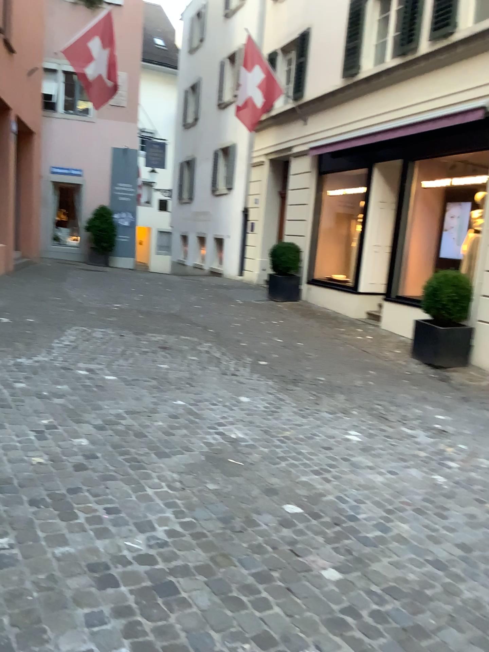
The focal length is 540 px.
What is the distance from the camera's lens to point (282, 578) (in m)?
2.22

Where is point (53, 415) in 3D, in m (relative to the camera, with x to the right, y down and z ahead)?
(-1.26, 0.64, 3.59)

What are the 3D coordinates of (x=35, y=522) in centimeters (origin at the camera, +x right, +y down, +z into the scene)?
(-88, 86, 229)

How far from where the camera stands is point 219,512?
2672mm

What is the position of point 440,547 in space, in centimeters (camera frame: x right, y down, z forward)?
(100, 116, 274)

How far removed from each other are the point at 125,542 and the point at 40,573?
38 cm

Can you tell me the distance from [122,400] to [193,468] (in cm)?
127

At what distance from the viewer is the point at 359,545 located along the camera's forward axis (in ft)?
8.55

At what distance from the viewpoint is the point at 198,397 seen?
4.62 metres

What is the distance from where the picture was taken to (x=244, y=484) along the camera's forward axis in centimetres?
306

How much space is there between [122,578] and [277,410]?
2.73 meters

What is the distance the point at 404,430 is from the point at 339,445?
38.4 inches

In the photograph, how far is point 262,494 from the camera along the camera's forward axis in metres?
2.97

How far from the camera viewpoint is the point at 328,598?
7.02 feet

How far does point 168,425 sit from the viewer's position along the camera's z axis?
12.5 ft

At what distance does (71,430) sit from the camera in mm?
3381

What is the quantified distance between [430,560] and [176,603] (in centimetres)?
132
